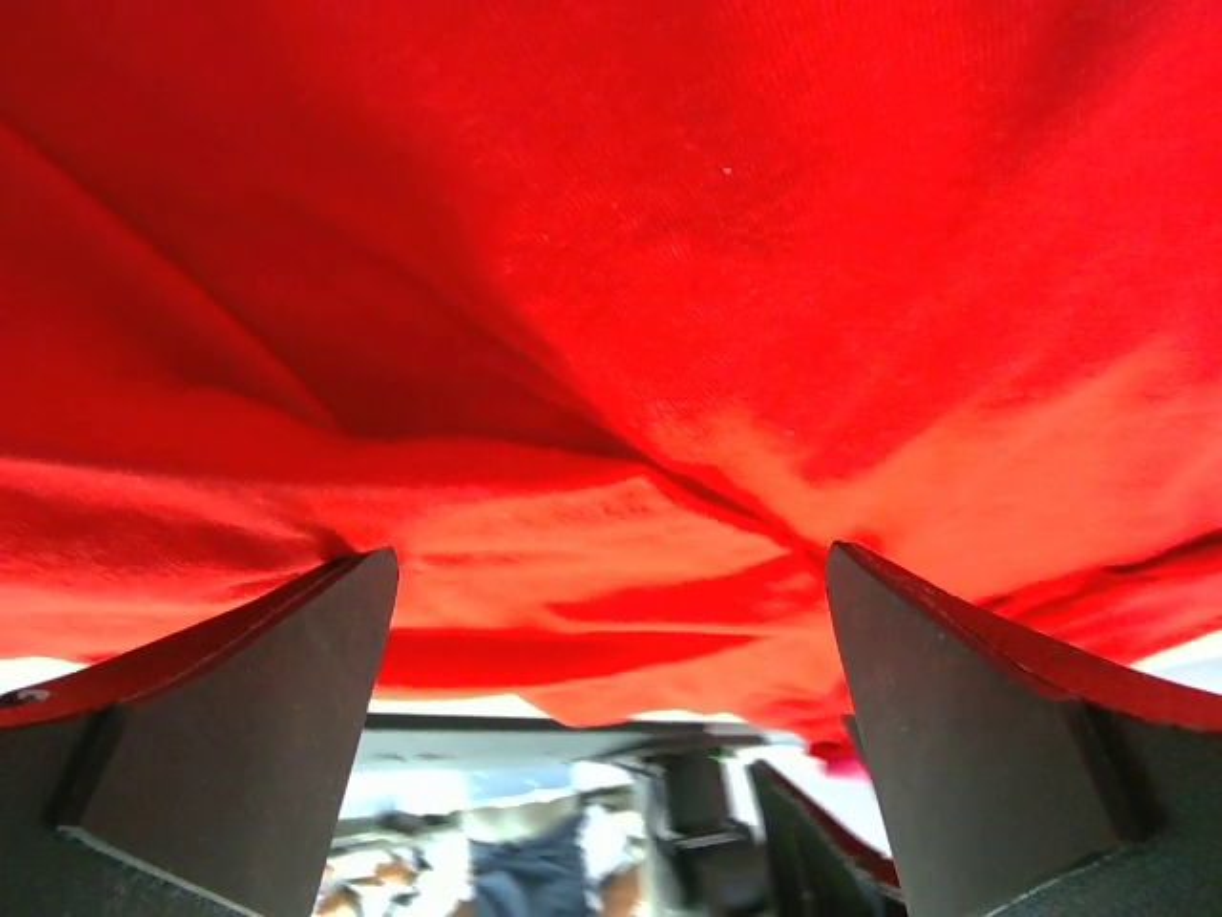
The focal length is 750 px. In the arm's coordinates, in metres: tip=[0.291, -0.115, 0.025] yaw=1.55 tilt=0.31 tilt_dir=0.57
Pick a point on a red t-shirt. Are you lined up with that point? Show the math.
Red t-shirt: at (600, 306)
Where the gripper would land: (602, 534)
Error right in the image ≈ 0.002 m
Error up in the image ≈ 0.064 m
Image right, in the arm's axes = (cos(yaw), sin(yaw)) = (cos(1.55), sin(1.55)) = (0.021, 1.000)
Image up, in the arm's axes = (-sin(yaw), cos(yaw)) = (-1.000, 0.021)
Move = error right × image right + error up × image up = 0.002 × (0.021, 1.000) + 0.064 × (-1.000, 0.021) = (-0.064, 0.003) m
New position = tip + move = (0.291, -0.115) + (-0.064, 0.003) = (0.227, -0.112) m
Length of the move = √((-0.064)² + 0.003²) = 0.064 m
Lined up (within 0.02 m)? 0.064 ≥ 0.02, so no
